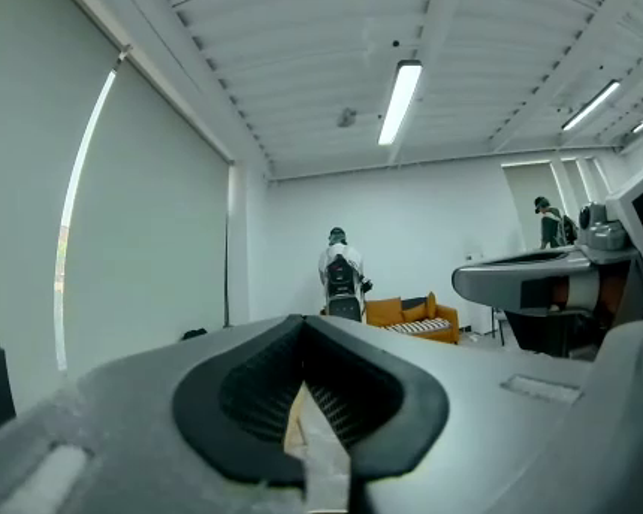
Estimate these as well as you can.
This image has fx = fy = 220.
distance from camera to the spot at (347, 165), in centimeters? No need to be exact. About 325 cm
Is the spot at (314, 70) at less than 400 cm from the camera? Yes
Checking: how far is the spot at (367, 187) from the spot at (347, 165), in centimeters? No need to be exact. About 46 cm
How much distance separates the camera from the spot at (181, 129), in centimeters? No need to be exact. About 147 cm
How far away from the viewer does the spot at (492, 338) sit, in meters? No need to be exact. About 2.68 m
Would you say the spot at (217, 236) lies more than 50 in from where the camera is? Yes
